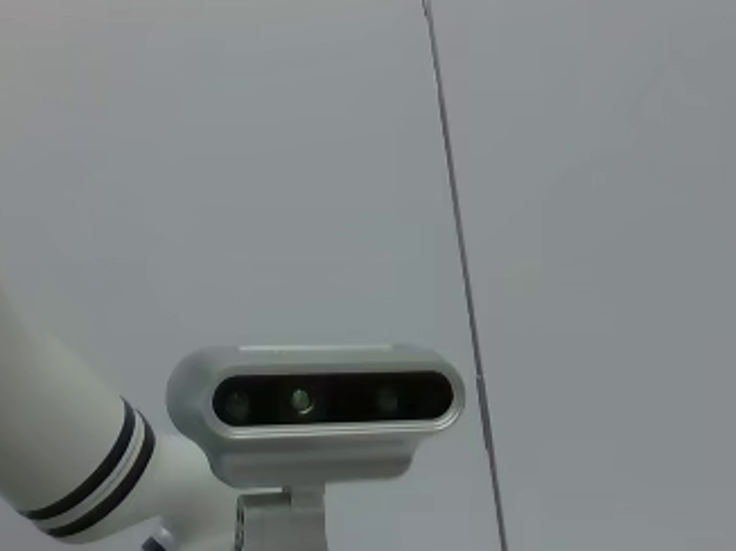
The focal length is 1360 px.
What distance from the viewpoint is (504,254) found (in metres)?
0.849

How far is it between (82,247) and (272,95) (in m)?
0.147

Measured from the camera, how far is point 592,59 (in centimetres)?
85.9

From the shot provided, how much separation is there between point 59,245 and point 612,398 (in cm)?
35.2

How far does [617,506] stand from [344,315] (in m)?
0.208

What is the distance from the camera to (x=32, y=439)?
0.470m

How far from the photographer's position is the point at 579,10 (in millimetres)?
861

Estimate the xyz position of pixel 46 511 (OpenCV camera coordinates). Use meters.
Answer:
(-0.114, 0.084, 0.488)

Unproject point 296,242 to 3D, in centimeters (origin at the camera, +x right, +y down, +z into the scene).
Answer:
(-4.4, -2.0, 84.1)

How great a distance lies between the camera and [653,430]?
849 millimetres

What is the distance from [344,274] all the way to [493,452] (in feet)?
0.472

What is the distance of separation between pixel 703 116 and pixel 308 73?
250 millimetres

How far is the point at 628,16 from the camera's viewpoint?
863 millimetres

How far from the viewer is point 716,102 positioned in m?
0.862

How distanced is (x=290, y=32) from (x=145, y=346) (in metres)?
0.212

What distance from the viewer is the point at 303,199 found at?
2.766ft

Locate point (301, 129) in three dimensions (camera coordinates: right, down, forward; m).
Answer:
(-0.041, -0.090, 0.846)

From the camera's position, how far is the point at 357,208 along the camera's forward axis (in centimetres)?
84.5
